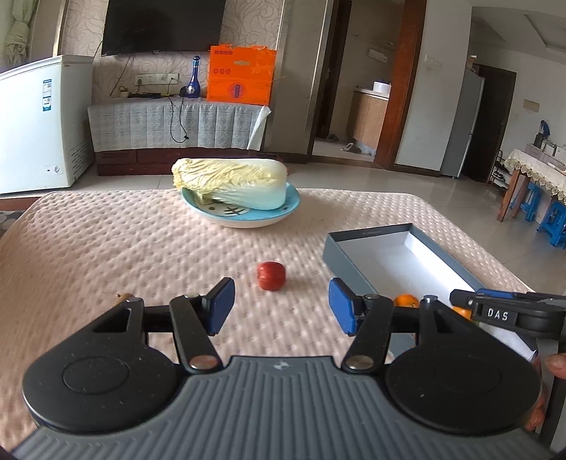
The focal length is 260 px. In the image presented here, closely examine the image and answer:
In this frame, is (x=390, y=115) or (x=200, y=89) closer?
(x=200, y=89)

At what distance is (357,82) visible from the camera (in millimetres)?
3220

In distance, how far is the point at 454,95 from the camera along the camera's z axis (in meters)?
2.348

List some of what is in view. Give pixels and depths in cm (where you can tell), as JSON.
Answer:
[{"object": "napa cabbage", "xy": [230, 182], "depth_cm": 40.8}, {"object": "red apple", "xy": [271, 275], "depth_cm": 28.9}, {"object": "blue plate", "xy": [283, 207]}, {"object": "white freezer", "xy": [35, 124]}, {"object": "grey box", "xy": [357, 241], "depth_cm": 37.3}]

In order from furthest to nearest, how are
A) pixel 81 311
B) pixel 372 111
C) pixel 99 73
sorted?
pixel 372 111 → pixel 99 73 → pixel 81 311

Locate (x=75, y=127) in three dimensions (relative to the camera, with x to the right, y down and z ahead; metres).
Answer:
(-1.365, -0.623, 1.260)

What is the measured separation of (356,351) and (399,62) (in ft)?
9.722

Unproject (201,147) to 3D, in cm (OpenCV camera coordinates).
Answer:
(-53.2, -49.2, 163.5)

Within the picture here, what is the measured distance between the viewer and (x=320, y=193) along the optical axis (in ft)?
1.882

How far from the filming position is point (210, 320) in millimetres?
102

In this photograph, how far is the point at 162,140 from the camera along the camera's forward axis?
60.36 inches

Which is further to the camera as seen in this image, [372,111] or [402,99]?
[372,111]

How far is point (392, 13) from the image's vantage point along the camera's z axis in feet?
8.871

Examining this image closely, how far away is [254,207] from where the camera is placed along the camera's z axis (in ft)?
1.432

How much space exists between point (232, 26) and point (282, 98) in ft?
2.414

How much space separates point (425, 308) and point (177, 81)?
2134 mm

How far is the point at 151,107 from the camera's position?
140.0 centimetres

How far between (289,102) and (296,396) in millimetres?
2195
